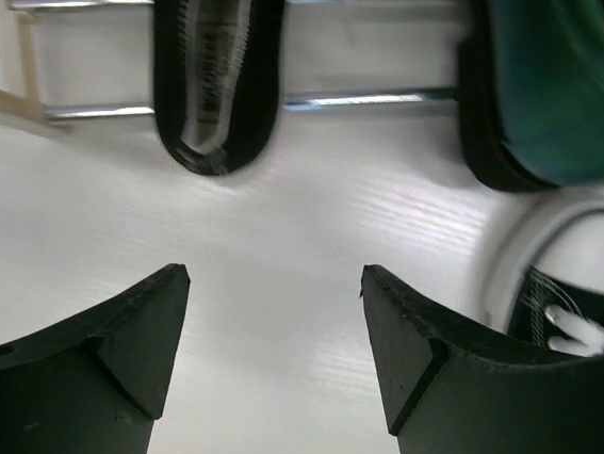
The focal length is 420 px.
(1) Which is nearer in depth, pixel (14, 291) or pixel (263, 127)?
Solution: pixel (263, 127)
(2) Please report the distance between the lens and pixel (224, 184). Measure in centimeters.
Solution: ~25.2 centimetres
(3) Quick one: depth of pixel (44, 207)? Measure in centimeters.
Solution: ~24.4 centimetres
